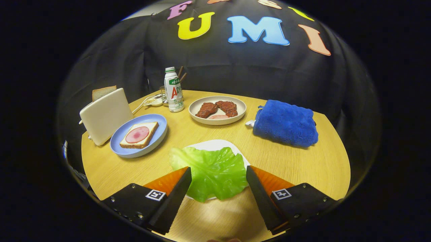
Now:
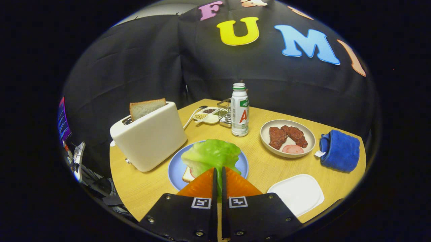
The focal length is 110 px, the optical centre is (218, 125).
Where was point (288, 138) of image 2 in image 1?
[219, 110]
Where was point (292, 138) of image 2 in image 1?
[223, 109]
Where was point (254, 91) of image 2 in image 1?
[200, 77]
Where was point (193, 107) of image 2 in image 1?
[149, 96]
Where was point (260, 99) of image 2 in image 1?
[206, 83]
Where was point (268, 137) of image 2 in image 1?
[198, 110]
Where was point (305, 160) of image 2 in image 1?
[232, 129]
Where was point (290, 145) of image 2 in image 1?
[218, 115]
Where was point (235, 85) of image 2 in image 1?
[166, 68]
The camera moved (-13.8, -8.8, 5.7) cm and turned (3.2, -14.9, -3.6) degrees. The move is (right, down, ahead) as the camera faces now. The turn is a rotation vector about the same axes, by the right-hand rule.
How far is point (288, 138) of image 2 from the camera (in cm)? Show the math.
In image 1: (219, 110)
Lens distortion: too large to triangulate
Depth ~ 33.5 cm
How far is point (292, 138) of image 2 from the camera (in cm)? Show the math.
In image 1: (223, 109)
Lens distortion: too large to triangulate
Depth ~ 32.2 cm
